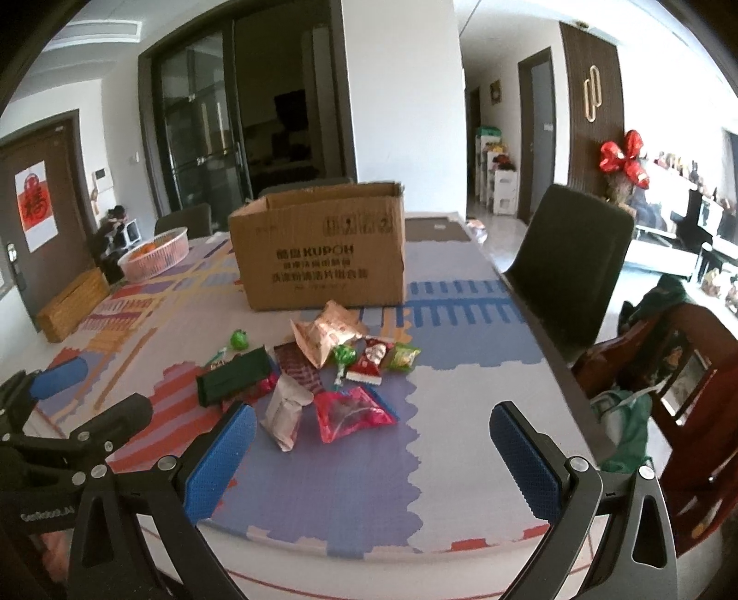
Ranking the spot at pixel column 389, row 87 and the spot at pixel column 158, row 412 by depth, the farther comes out as the spot at pixel column 389, row 87.
Ranking the spot at pixel column 179, row 358 and the spot at pixel column 236, row 386 by depth, the farther comes out as the spot at pixel column 179, row 358.
Ranking the spot at pixel column 452, row 474 and the spot at pixel column 212, row 185 by depth, the farther comes out as the spot at pixel column 212, row 185.
The camera is separated from the spot at pixel column 445, row 297 by 0.402 m.
The Euclidean distance from the spot at pixel column 179, row 358 to the spot at pixel column 389, row 87 measures 1.492 m.
The distance from the spot at pixel column 445, row 297 to the spot at pixel column 452, row 474 is 0.263 m.
The vector from the spot at pixel column 236, row 386 to the spot at pixel column 158, row 412 has a length of 0.125 m.
